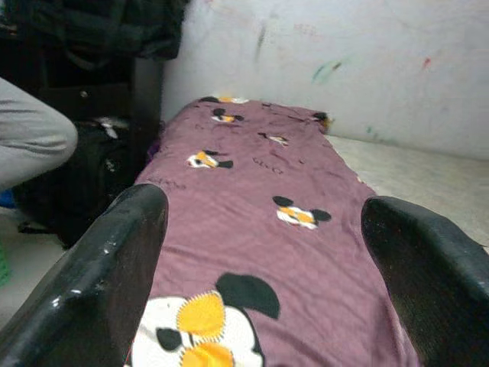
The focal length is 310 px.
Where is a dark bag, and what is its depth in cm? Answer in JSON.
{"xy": [134, 28], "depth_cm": 94.7}
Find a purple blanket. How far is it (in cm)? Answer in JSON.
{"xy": [267, 278], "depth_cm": 52.0}
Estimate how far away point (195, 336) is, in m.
0.400
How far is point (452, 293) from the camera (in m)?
0.062
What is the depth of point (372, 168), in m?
1.158
